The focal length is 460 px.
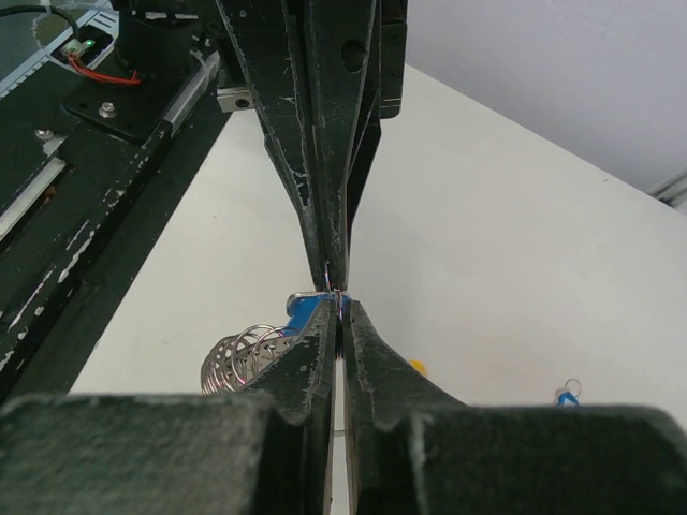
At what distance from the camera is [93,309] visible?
326 mm

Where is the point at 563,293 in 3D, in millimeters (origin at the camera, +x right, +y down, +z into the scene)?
(250, 41, 523)

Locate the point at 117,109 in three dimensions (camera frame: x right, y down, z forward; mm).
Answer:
(-198, -129, 402)

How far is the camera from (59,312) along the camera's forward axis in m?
0.316

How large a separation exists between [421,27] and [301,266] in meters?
0.462

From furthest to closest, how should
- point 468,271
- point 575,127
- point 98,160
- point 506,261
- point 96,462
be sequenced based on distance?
point 575,127, point 506,261, point 468,271, point 98,160, point 96,462

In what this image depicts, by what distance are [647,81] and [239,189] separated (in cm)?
62.0

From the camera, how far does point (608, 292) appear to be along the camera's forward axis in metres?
0.556

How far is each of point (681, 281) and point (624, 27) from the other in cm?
35.7

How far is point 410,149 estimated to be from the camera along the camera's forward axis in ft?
1.799

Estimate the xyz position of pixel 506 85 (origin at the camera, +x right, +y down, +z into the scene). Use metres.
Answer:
(0.253, -0.268, 0.714)

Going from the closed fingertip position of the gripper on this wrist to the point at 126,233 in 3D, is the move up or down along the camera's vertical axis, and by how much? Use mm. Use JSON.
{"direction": "up", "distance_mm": 36}

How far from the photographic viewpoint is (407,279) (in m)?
0.442

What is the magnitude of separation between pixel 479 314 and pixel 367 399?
404mm

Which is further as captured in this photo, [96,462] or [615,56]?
[615,56]

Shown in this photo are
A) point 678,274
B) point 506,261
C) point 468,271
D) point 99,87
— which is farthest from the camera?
point 678,274

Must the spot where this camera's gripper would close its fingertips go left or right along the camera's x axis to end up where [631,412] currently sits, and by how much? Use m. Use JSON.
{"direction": "right", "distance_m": 0.023}

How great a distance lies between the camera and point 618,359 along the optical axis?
0.502 m

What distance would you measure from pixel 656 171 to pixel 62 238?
34.16 inches

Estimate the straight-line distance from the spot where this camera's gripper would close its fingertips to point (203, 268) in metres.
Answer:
0.243

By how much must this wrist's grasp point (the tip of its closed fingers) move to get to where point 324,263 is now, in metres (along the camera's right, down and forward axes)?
(-0.005, -0.015, 0.015)

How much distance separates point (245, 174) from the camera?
0.431m

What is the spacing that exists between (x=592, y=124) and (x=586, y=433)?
0.831 m

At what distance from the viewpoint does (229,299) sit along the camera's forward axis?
36.0 centimetres

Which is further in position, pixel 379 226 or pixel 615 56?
pixel 615 56

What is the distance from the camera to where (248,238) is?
1.301 ft

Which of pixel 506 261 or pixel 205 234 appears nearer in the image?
pixel 205 234
